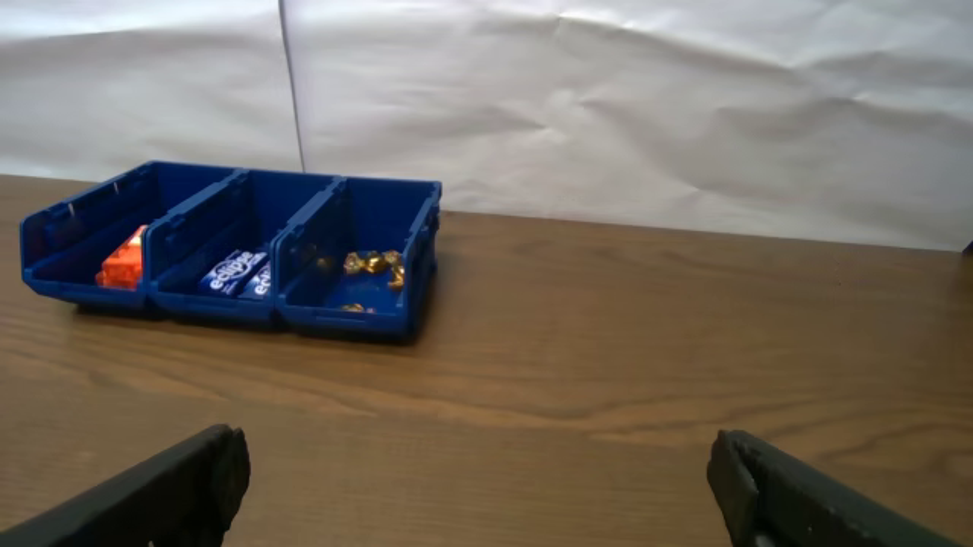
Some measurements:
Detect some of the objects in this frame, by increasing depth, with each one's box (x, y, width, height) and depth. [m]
- blue plastic bin: [20, 163, 213, 147]; 0.398 m
- orange candy package: [96, 225, 51, 65]; 0.399 m
- blue candy wrapper: [239, 263, 32, 36]; 0.409 m
- blue plastic bin: [275, 178, 166, 158]; 0.412 m
- blue candy wrapper: [198, 251, 70, 45]; 0.414 m
- gold wrapped candy: [363, 251, 26, 23]; 0.470 m
- gold wrapped candy: [344, 252, 21, 23]; 0.473 m
- blue plastic bin: [144, 170, 189, 154]; 0.486 m

